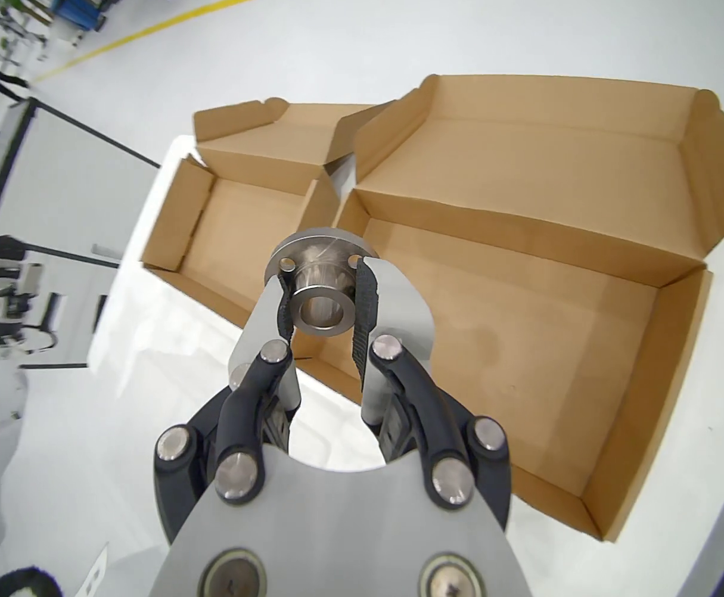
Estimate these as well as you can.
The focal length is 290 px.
Judging by depth only, is pixel (441, 111) nearer to the viewer than pixel (328, 247)?
[1] Yes
[2] No
=> 2
Judging by depth only, is pixel (589, 43) nearer to the viewer than the metal flanged bushing @ (316, 279)?
[1] No
[2] Yes
=> 1
Judging by depth only, is pixel (303, 35) nearer to the viewer than pixel (646, 121)?
[1] Yes
[2] No
=> 2
Judging by depth only, is pixel (280, 187) nearer to the viewer than pixel (527, 445)?
[1] No
[2] Yes
=> 1
